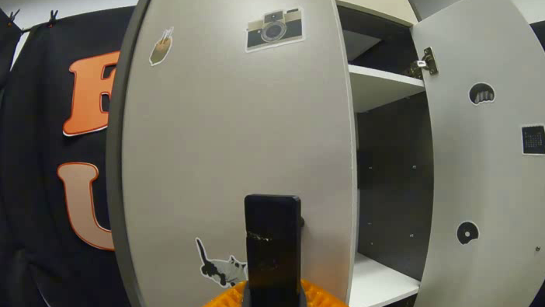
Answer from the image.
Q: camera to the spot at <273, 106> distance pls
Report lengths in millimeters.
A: The spot at <273, 106> is at a depth of 147 millimeters.
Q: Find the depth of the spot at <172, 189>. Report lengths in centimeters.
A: From the viewpoint of this photo, the spot at <172, 189> is 14.6 centimeters away.
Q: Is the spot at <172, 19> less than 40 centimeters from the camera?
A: Yes.
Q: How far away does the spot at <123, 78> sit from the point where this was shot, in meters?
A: The spot at <123, 78> lies at roughly 0.155 meters from the camera.
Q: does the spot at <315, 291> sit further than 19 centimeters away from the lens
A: No.
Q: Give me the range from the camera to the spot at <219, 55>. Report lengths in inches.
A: The spot at <219, 55> lies at roughly 6.0 inches from the camera.
